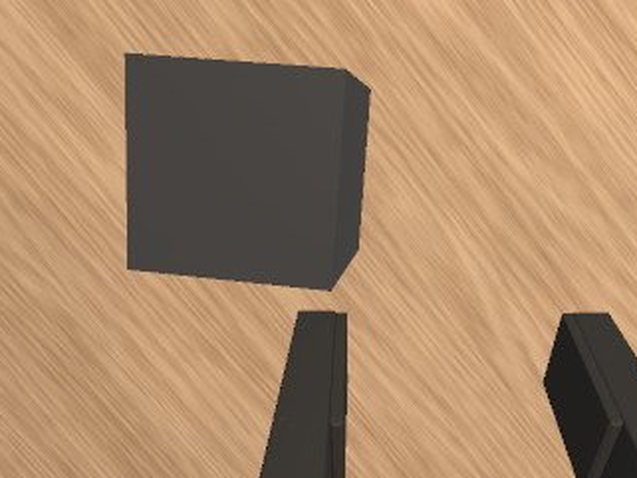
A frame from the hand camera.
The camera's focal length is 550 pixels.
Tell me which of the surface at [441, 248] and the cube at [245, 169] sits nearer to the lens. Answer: cube at [245, 169]
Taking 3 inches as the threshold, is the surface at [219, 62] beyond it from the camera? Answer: Yes
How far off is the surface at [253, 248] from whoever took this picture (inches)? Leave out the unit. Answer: 4.9
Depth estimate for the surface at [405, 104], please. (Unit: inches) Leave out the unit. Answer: 6.2
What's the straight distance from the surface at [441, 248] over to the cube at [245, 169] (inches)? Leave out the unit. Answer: 2.7
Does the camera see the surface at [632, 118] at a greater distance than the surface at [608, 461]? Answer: Yes
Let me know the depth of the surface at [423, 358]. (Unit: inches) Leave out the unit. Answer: 6.7
